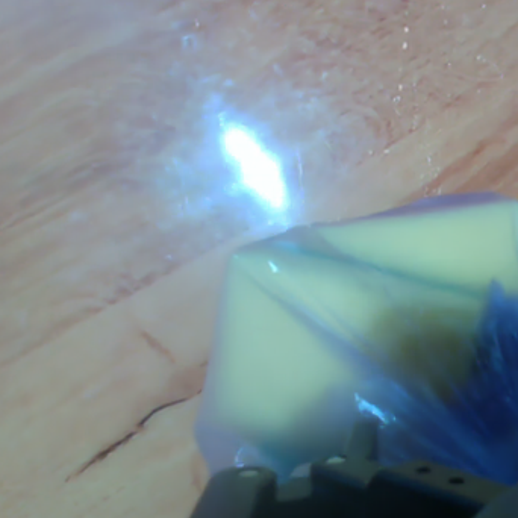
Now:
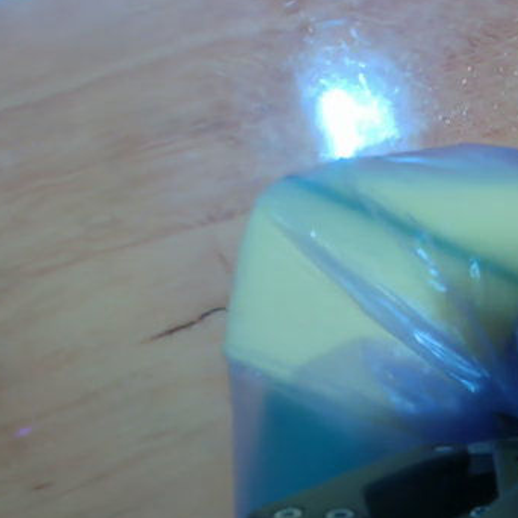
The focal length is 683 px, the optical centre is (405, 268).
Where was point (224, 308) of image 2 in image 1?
[169, 403]
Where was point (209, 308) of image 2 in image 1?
[149, 408]
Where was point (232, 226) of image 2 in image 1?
[154, 295]
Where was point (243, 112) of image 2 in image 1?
[133, 146]
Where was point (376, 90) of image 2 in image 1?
[299, 79]
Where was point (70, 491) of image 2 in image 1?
out of view
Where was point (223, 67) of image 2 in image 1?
[93, 93]
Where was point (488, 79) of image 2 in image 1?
[432, 38]
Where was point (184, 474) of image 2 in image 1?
out of view
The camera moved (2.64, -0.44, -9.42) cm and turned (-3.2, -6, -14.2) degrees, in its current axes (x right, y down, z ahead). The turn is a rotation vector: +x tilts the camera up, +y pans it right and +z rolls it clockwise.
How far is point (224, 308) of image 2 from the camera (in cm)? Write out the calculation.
Match in image 1: (169, 403)
Lens distortion: small
Without the rotation = (169, 403) rotated by (3.2, 6, 14.2) degrees = (227, 310)
Parallax in x = 227 − 224 = 3 px, too small to triangulate
Depth by eye ≈ 43.3 cm
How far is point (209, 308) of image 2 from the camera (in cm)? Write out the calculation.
Match in image 1: (149, 408)
Lens distortion: small
Without the rotation = (149, 408) rotated by (3.2, 6, 14.2) degrees = (208, 309)
Parallax in x = 208 − 209 = -1 px, too small to triangulate
Depth by eye ≈ 43.3 cm
